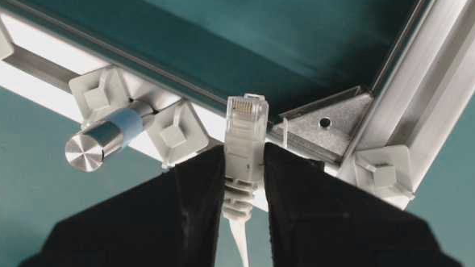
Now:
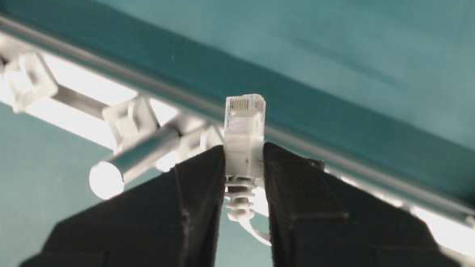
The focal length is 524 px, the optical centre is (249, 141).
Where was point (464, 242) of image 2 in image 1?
hidden
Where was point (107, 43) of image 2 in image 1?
out of view
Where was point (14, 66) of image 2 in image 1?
out of view
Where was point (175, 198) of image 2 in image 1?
on the gripper
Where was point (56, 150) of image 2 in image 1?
out of view
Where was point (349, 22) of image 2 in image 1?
out of view
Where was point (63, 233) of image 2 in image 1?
on the gripper
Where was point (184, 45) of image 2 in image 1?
out of view
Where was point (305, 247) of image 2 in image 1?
on the gripper
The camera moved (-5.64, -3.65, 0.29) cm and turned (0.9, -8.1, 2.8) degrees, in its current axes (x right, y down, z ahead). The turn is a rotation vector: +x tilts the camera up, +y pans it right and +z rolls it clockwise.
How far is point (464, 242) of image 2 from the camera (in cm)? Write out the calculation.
In image 1: hidden, so can't triangulate
Estimated depth ≈ 19.6 cm
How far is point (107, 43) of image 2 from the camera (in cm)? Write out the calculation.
In image 1: out of view, so can't triangulate
Estimated depth ≈ 24.3 cm
